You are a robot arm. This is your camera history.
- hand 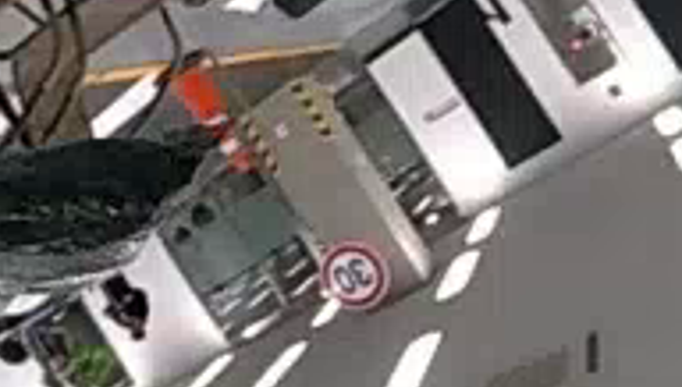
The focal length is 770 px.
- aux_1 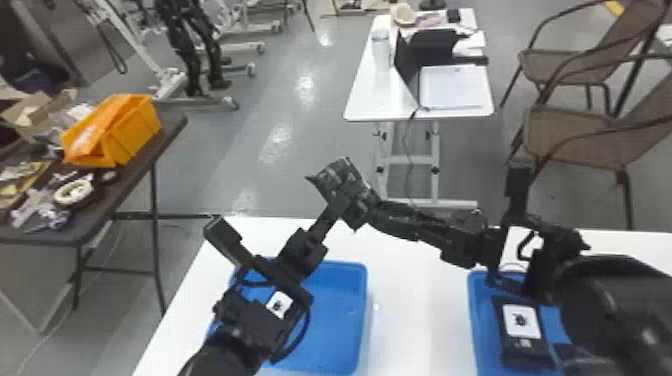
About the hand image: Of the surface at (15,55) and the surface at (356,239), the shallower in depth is the surface at (15,55).
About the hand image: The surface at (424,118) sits 33.6 feet from the camera.
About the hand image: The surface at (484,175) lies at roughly 33.3 feet from the camera.
